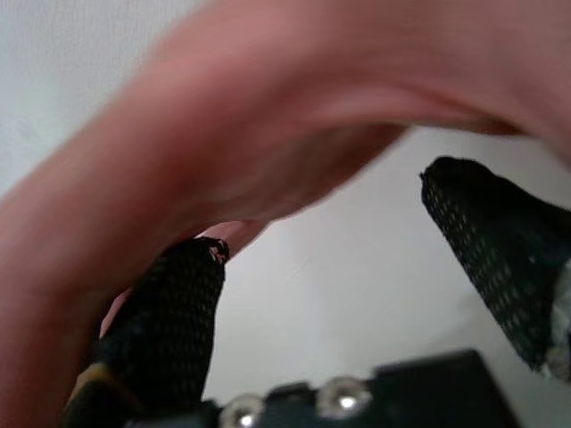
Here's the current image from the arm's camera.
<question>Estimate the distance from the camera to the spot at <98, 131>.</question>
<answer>0.064 m</answer>
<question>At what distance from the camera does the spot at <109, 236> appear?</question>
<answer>0.063 m</answer>
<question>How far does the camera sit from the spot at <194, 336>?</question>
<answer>0.079 m</answer>
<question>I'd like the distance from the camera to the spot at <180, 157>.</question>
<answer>0.064 m</answer>
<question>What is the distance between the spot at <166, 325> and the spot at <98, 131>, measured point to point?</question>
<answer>0.038 m</answer>
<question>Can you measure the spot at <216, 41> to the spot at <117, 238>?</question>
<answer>0.038 m</answer>
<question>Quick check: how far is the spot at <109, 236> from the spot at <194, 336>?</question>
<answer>0.030 m</answer>
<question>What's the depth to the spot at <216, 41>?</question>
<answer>0.060 m</answer>
